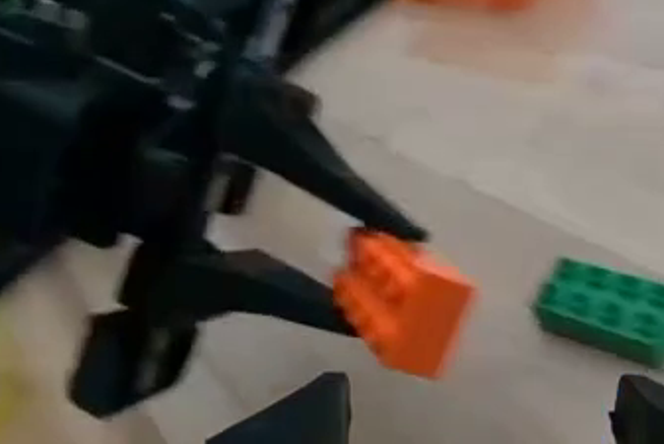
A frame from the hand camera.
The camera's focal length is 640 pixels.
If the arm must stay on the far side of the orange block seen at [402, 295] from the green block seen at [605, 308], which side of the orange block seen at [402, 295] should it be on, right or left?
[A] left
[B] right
A
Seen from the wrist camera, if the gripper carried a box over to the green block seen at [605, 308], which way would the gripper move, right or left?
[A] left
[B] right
B
